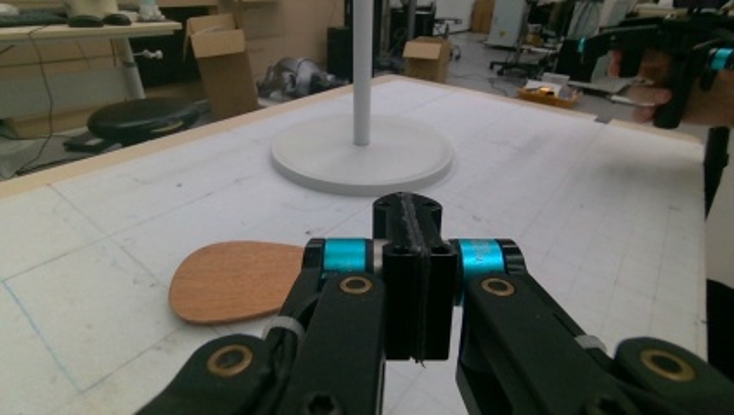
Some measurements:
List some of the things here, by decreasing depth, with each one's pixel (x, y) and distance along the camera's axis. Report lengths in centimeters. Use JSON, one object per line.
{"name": "cardboard box", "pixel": [424, 57], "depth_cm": 292.3}
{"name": "cardboard box", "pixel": [532, 95], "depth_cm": 284.8}
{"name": "cardboard box", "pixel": [220, 52], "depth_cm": 203.5}
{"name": "black round stool", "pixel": [137, 120], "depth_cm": 109.1}
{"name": "white round-base stand", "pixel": [319, 154], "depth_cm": 41.1}
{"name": "wooden paddle", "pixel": [222, 282], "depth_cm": 24.3}

